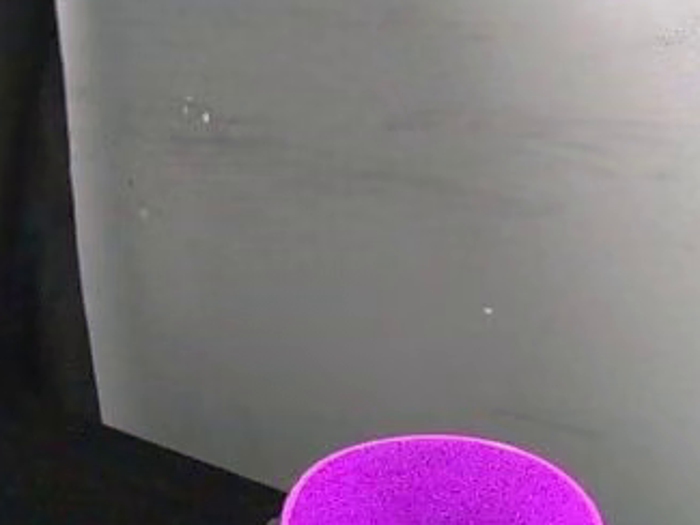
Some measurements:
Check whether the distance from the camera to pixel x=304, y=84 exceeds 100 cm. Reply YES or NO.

NO

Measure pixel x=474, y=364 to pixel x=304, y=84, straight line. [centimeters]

About 30.7 cm

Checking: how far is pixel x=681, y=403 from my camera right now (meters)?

About 0.686 m

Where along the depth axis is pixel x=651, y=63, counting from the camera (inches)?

About 25.3 in

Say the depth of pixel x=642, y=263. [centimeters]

About 67.6 cm

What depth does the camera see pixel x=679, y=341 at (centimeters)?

About 67.6 cm

